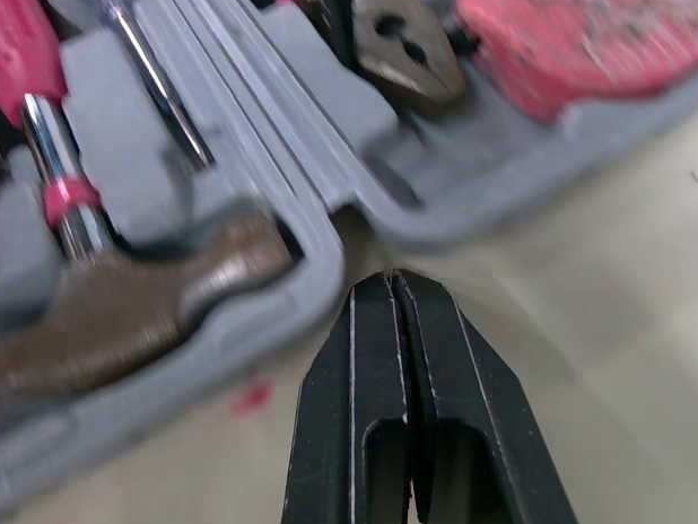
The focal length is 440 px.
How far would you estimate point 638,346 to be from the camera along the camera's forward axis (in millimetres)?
100

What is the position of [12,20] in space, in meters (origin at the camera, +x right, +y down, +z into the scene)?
(-0.094, -0.067, 0.121)

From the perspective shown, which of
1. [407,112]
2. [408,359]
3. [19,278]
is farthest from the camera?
[407,112]

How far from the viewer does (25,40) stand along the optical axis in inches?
4.68

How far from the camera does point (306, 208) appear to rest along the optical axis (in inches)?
3.54

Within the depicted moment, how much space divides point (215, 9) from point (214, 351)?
92 mm

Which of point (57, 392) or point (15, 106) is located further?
point (15, 106)

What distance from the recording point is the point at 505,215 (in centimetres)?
9.0

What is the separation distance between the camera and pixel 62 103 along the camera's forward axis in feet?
0.37

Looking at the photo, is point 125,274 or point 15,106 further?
point 15,106

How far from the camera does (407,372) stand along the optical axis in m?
0.07

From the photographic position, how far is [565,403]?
0.314 ft

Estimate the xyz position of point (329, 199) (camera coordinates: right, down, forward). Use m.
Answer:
(-0.004, -0.013, 0.091)

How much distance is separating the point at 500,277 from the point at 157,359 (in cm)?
7.8

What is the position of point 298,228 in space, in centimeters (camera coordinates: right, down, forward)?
(-1.0, -0.7, 8.8)

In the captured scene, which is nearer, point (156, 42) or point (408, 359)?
point (408, 359)

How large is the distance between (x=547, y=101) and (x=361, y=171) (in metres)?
0.05

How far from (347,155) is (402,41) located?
38 millimetres

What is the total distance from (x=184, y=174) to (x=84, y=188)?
0.89 inches

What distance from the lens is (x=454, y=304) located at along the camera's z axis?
3.27 inches

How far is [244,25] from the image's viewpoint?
11.3cm

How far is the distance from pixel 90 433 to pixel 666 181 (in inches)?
5.68

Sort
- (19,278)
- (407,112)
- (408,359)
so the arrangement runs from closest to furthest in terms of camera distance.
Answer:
(408,359)
(19,278)
(407,112)
